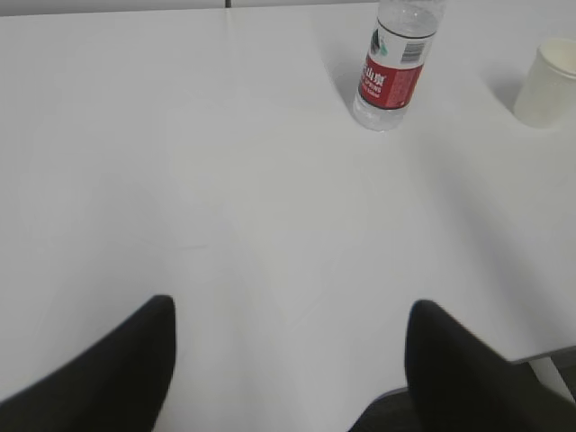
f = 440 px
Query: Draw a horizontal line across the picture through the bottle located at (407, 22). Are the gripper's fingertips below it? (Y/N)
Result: Y
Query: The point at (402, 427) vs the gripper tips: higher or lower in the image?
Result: lower
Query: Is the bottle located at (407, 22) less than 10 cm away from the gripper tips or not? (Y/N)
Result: N
